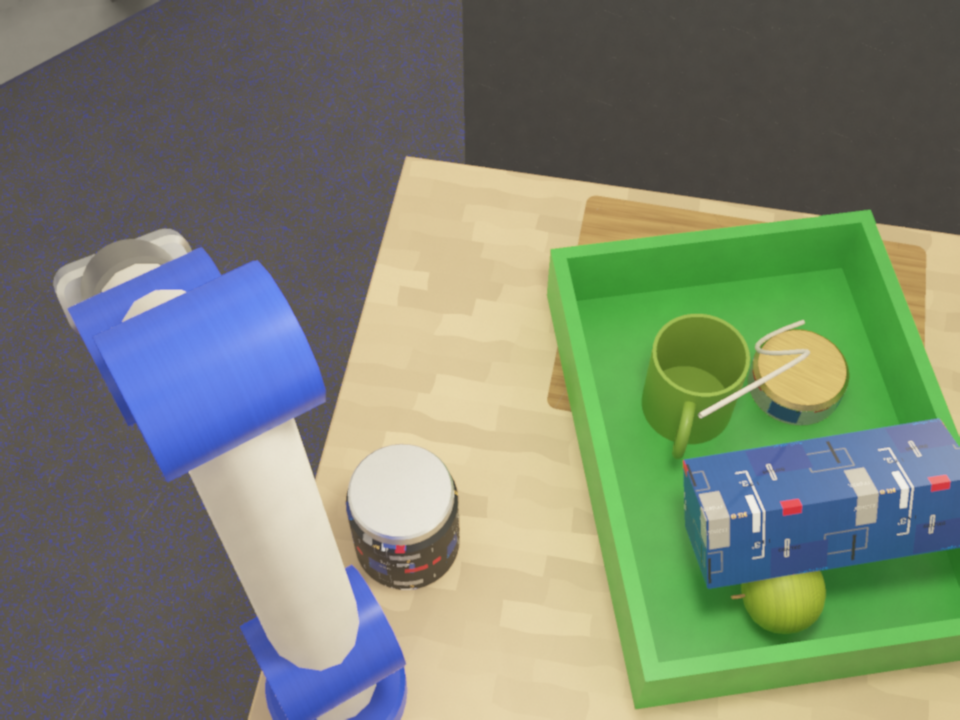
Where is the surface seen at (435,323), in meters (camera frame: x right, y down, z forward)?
(-0.042, -0.034, 1.167)

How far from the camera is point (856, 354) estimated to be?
1144mm

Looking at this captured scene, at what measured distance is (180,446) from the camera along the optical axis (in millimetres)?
601

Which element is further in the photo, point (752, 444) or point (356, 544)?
point (752, 444)

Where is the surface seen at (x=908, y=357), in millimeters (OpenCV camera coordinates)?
(371, -2, 1069)

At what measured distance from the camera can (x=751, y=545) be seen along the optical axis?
0.933 m

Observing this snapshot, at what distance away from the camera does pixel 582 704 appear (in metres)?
0.980

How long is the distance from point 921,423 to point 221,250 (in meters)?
1.571

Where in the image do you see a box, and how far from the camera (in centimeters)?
(823, 502), 91.6 centimeters

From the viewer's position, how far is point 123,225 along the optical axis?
231.7 cm

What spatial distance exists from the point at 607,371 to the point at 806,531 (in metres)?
0.269

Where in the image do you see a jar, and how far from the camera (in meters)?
(404, 516), 0.950 meters

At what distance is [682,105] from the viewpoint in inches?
64.13

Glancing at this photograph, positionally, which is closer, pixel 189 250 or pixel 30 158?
pixel 189 250

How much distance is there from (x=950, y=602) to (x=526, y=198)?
1.792ft

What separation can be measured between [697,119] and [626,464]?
713 mm

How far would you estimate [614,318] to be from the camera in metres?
1.166

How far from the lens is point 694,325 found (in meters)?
1.075
